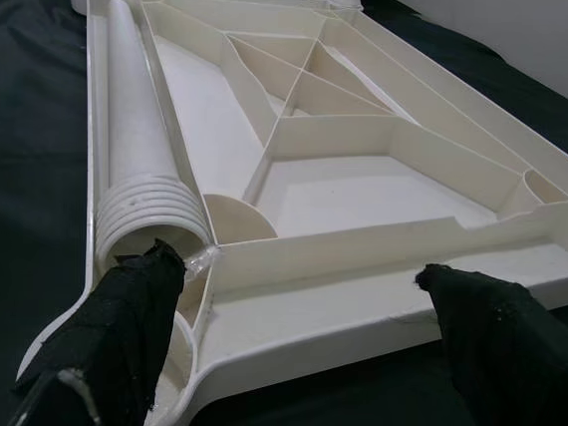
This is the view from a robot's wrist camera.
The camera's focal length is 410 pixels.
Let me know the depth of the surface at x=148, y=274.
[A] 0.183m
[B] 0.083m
[B] 0.083m
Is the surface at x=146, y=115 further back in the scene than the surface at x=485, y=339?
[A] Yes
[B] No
[A] Yes
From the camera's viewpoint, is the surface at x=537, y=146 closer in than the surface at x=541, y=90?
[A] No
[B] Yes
[B] Yes
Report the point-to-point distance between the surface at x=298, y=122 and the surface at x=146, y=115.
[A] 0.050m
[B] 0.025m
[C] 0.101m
[C] 0.101m
